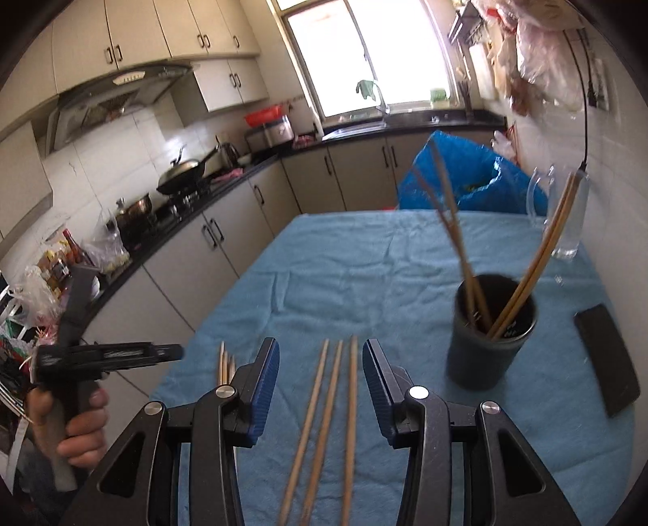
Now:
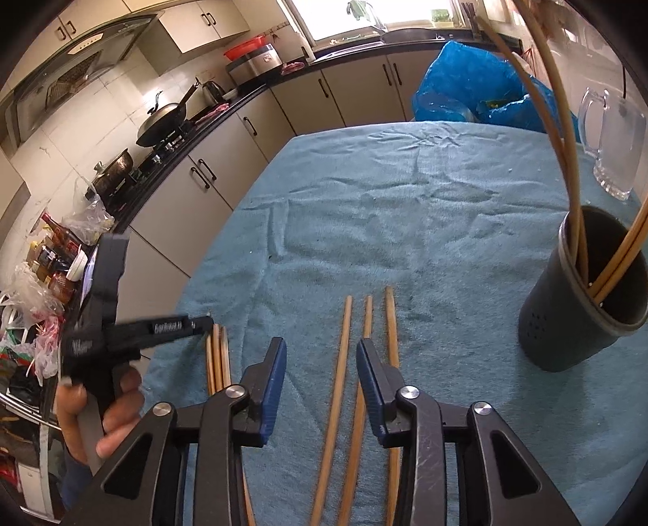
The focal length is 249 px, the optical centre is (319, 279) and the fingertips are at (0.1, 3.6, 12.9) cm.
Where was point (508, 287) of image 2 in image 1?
[441, 335]
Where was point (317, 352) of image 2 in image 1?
[301, 375]
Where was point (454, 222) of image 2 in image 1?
[408, 292]
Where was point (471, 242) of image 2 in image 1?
[417, 306]
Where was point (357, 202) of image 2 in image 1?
[339, 277]
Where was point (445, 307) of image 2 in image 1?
[393, 349]
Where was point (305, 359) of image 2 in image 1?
[293, 379]
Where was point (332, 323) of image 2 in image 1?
[313, 357]
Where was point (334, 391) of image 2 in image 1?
[311, 401]
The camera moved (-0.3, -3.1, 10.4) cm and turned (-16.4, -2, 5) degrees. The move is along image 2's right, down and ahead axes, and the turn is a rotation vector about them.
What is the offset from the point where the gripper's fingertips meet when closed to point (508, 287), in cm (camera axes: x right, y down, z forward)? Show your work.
In image 1: (441, 335)
Lens distortion: too large to triangulate
Depth: about 17.0 cm
Right of the camera: about 16.5 cm
Down from the camera: about 0.6 cm
From the fingertips = (right, down, depth) - fingertips = (16.5, 0.6, 17.0) - (0.1, 3.6, 12.9) = (16.4, -3.0, 4.1) cm
If I closed now, would that point be between the fingertips? no
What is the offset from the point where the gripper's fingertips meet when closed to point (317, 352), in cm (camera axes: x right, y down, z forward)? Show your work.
In image 1: (301, 375)
Lens distortion: too large to triangulate
Depth: about 21.0 cm
Right of the camera = (x - centre x) * depth / focal length = (317 - 319) * 21.0 / 249 = -0.2 cm
Down from the camera = (y - centre y) * depth / focal length = (352 - 279) * 21.0 / 249 = 6.2 cm
From the fingertips = (right, down, depth) - fingertips = (-0.2, 6.2, 21.0) - (0.1, 3.6, 12.9) = (-0.3, 2.6, 8.1) cm
If I closed now, would that point be between the fingertips? no
